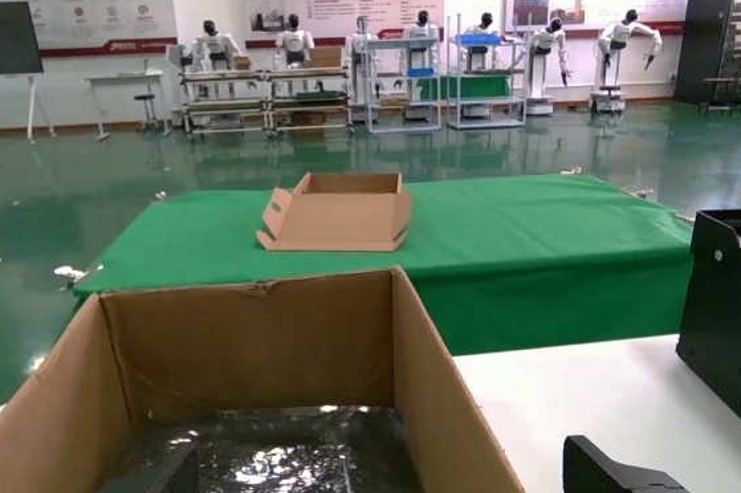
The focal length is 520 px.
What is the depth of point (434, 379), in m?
0.329
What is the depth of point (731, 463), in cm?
41.7
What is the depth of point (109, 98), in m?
6.979
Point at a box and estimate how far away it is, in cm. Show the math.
Location: (336, 212)
Endpoints: (264, 211), (410, 213)
Size in pixels = sqrt((410 - 264)^2 + (213 - 211)^2) = 146 px
True size: about 29.6 cm
Depth = focal length * true size / size in pixels = 520 * 29.6 / 146 = 105.4 cm
